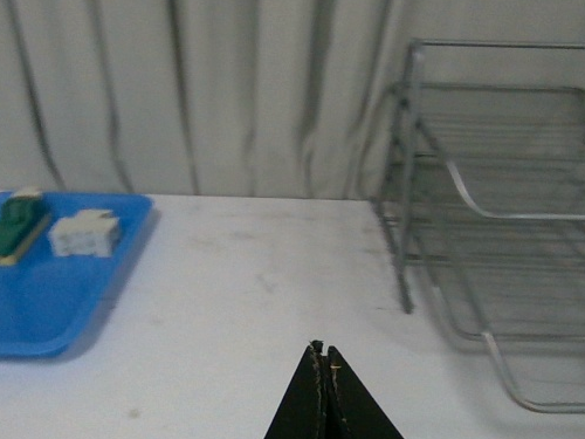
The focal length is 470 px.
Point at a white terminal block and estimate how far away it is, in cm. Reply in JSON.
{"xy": [91, 233], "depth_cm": 58.2}
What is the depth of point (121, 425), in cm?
38.8
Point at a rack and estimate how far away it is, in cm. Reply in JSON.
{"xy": [555, 251], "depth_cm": 61.6}
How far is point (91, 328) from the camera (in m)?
0.486
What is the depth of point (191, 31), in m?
0.570
